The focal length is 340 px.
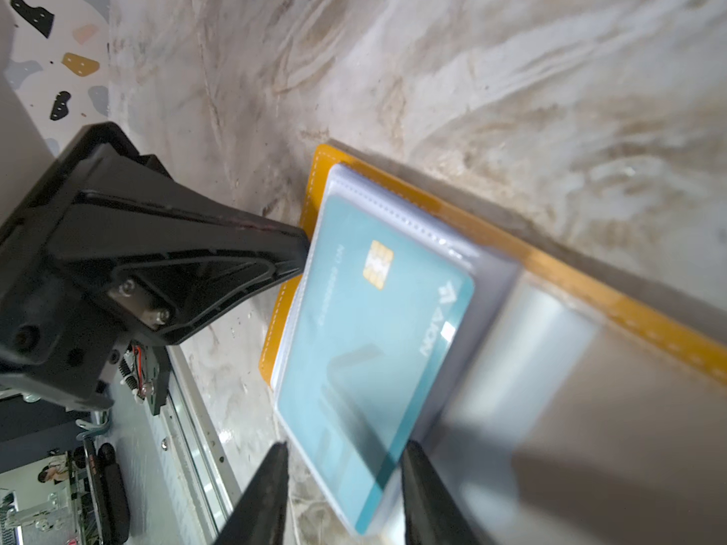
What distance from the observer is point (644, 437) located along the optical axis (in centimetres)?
6.6

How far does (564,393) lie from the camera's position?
0.243 ft

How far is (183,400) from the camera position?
27.8 cm

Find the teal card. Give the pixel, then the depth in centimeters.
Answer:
[370,345], 9.5 centimeters

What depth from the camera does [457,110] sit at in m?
0.088

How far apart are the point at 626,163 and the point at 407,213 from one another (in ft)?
0.146

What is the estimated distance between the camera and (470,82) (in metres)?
0.085

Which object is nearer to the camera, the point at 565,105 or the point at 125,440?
the point at 565,105

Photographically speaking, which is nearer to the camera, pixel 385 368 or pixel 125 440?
pixel 385 368

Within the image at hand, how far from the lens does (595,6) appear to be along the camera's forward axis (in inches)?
2.65

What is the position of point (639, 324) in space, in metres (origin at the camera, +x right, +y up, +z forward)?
(0.050, -0.009, 0.065)

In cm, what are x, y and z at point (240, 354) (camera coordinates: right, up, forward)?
(-7.2, -4.4, 19.1)

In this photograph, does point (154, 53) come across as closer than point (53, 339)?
No

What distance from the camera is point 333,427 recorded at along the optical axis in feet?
0.361

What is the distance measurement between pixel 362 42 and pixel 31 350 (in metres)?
0.137

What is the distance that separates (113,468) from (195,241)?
2.085 feet

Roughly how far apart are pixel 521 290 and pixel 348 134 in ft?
0.246

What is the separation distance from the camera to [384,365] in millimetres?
92
